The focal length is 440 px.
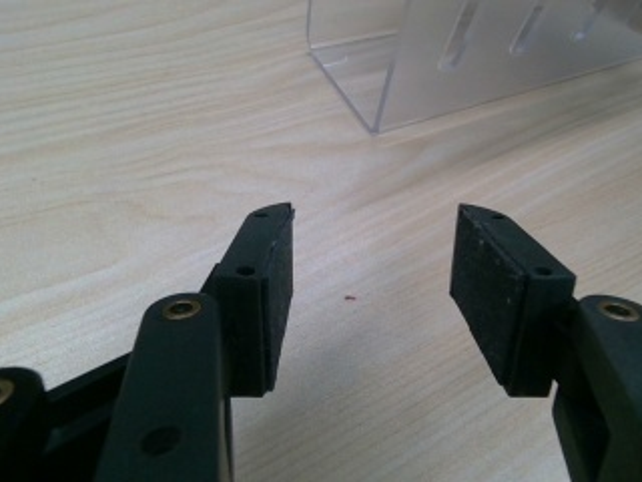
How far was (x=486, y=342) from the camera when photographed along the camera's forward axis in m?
0.09

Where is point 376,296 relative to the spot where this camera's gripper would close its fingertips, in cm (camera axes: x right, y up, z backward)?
(0.2, -1.6, -3.4)

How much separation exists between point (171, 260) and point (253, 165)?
50 millimetres

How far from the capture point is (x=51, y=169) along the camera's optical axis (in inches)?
6.35

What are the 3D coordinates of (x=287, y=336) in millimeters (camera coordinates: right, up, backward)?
(-10, -29, -134)

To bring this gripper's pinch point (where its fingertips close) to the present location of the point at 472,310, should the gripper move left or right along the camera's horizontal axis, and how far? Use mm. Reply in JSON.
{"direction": "right", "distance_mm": 18}

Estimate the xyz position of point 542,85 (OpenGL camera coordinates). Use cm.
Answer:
(11.6, 8.1, -22.0)

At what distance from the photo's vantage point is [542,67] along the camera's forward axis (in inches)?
8.14

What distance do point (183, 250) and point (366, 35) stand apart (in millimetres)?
154

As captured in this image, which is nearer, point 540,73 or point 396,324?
point 396,324

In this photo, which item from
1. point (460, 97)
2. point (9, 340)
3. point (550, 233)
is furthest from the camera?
point (460, 97)

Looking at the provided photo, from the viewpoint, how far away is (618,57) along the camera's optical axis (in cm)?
23.4

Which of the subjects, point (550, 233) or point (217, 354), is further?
point (550, 233)

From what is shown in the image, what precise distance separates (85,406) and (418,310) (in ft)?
0.33

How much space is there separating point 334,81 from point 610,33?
143mm

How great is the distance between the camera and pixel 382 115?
0.18m

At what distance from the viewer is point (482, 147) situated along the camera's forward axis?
0.19m

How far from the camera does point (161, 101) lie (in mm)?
187

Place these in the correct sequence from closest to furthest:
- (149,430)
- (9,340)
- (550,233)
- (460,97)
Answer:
(149,430), (9,340), (550,233), (460,97)

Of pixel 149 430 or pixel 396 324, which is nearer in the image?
pixel 149 430

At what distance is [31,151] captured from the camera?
0.17 m

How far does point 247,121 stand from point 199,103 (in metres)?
0.02

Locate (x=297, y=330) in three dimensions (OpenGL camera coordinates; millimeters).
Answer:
(-7, -28, -136)

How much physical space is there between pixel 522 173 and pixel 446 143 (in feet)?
0.12

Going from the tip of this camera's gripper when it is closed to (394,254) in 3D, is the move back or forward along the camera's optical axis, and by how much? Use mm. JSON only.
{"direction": "forward", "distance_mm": 44}

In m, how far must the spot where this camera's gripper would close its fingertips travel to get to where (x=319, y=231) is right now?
0.05

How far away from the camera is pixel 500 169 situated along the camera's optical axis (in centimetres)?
18.4
